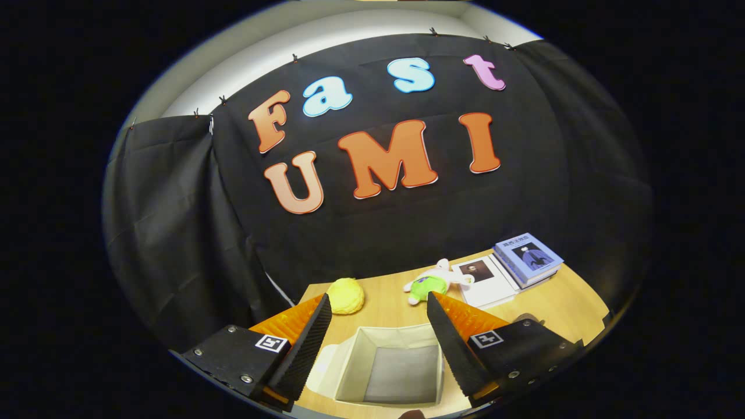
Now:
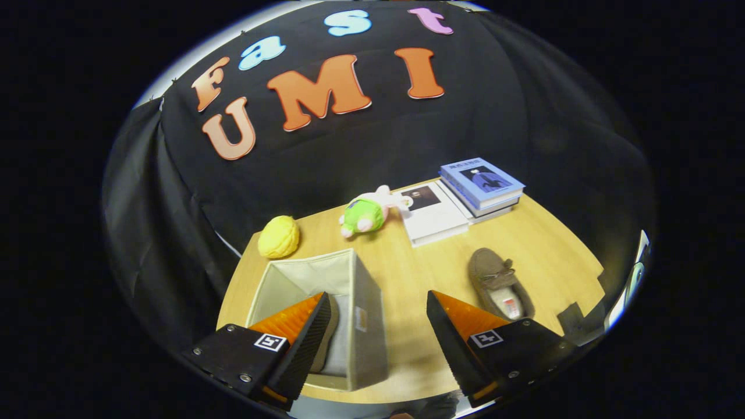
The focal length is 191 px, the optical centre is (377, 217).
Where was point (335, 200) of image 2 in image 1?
[394, 265]
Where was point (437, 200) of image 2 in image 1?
[491, 274]
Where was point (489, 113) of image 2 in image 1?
[535, 182]
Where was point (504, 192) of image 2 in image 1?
[547, 268]
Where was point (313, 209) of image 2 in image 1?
[372, 271]
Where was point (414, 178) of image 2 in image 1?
[467, 248]
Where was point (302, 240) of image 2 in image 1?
[366, 301]
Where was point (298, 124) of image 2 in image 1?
[368, 193]
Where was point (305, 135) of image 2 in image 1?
[373, 203]
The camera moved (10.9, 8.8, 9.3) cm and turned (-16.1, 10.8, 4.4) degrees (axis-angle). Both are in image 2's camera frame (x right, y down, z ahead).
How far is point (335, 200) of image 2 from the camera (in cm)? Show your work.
Same point in image 1: (394, 265)
Lens distortion: too large to triangulate
Depth ≈ 83.6 cm
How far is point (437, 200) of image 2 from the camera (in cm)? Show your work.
Same point in image 1: (491, 274)
Lens distortion: too large to triangulate
Depth ≈ 56.5 cm
